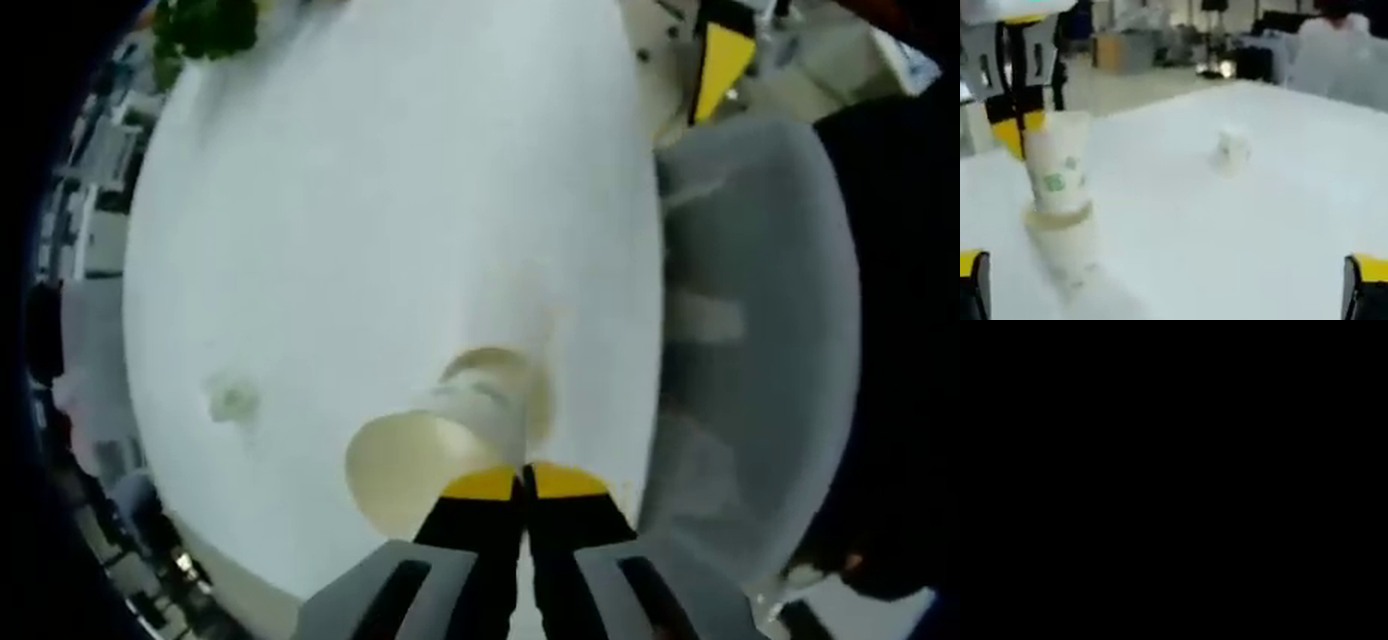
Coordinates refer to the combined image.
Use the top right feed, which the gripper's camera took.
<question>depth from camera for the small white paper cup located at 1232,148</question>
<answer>Seen from the camera, the small white paper cup located at 1232,148 lies at a depth of 52 cm.</answer>
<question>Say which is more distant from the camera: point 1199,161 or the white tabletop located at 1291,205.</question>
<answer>Seen from the camera, of point 1199,161 and the white tabletop located at 1291,205 the further one is point 1199,161.</answer>
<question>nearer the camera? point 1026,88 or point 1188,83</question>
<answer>Between point 1026,88 and point 1188,83, the lens is nearest to point 1026,88.</answer>
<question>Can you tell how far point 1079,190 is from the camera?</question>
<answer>Relative to the camera, point 1079,190 sits at a depth of 27 cm.</answer>
